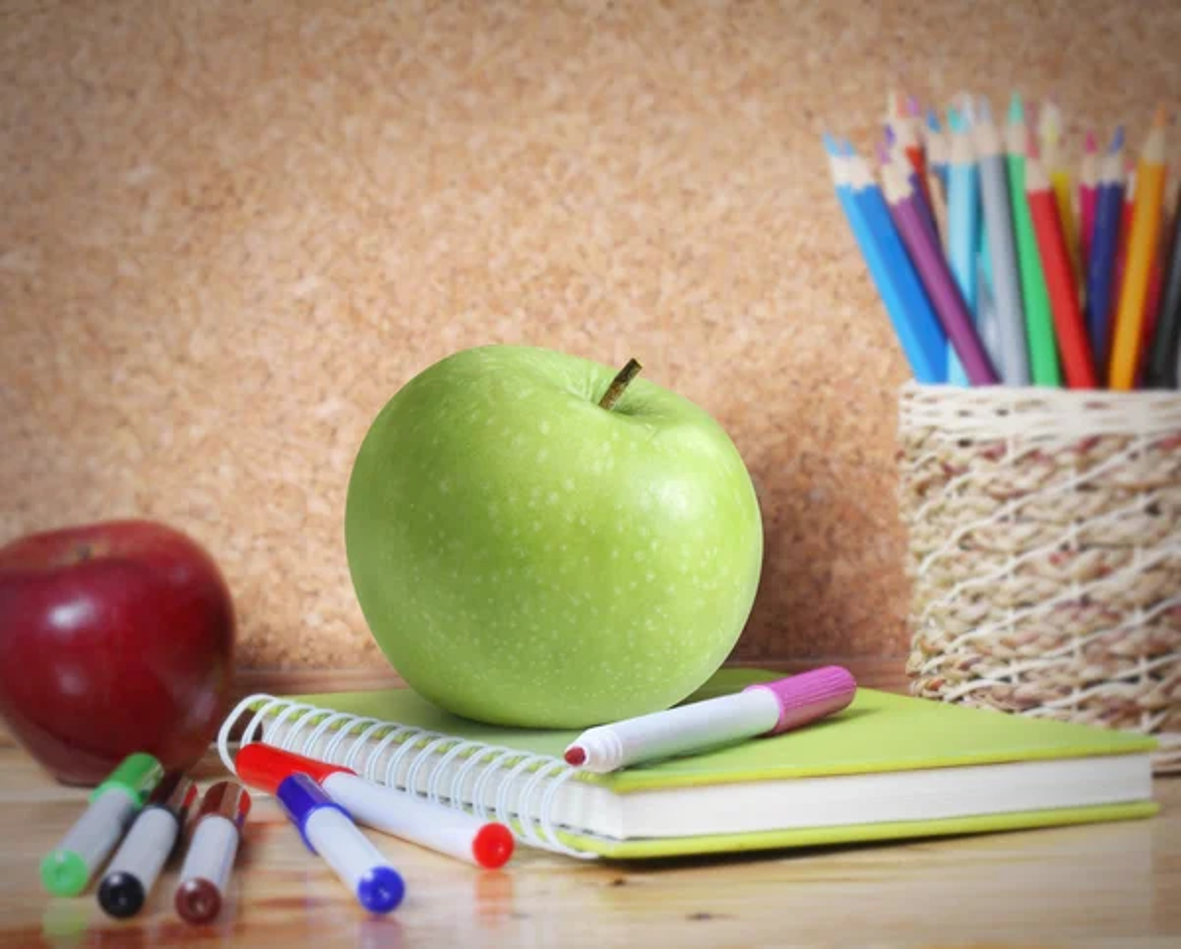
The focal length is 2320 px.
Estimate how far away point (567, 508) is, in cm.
49.8
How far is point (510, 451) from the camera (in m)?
0.50
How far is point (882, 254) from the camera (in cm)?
54.3
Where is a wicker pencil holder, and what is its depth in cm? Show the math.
Pixel: (1046, 554)
Endpoints: (994, 388), (1160, 770)
Apparent size = √((1160 - 994)² + (770 - 388)²) = 417 px
True size ≈ 9.4 cm
Distance from the camera = focal length · true size / apparent size = 2320 · 9.4 / 417 = 52.3 cm
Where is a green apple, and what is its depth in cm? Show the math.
Pixel: (550, 540)
Endpoints: (353, 481), (750, 599)
Apparent size = √((750 - 353)² + (599 - 481)²) = 414 px
True size ≈ 9.1 cm
Distance from the camera = focal length · true size / apparent size = 2320 · 9.1 / 414 = 51.0 cm
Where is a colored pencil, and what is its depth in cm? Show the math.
Pixel: (1030, 258)
Endpoints: (1014, 95), (1046, 384)
Apparent size = √((1046 - 1014)² + (384 - 95)²) = 291 px
True size ≈ 6.6 cm
Distance from the camera = focal length · true size / apparent size = 2320 · 6.6 / 291 = 52.6 cm
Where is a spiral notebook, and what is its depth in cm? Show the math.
Pixel: (731, 780)
Endpoints: (227, 757), (1148, 788)
Apparent size = √((1148 - 227)² + (788 - 757)²) = 922 px
True size ≈ 19.1 cm
Distance from the camera = focal length · true size / apparent size = 2320 · 19.1 / 922 = 48.1 cm
